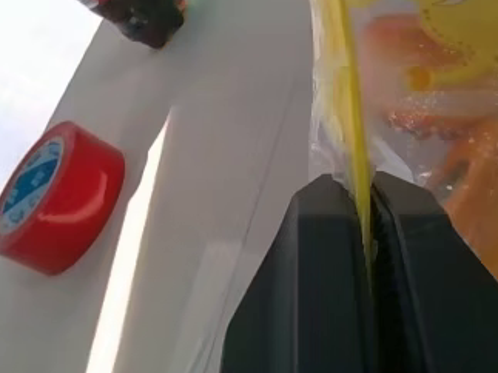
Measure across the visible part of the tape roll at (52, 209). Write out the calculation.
True size ≈ 10.7 cm
Opposite edges: (22, 264), (93, 136)
Apparent size = √((93 - 22)² + (264 - 136)²) = 146 px
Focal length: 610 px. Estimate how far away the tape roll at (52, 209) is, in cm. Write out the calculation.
Depth = focal length × true size / apparent size = 610 × 10.7 / 146 = 44.7 cm
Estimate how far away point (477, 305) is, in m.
0.065
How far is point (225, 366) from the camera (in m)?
0.063
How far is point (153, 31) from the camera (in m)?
0.535
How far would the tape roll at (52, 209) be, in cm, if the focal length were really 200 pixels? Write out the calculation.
Depth = focal length × true size / apparent size = 200 × 10.7 / 146 = 14.7 cm
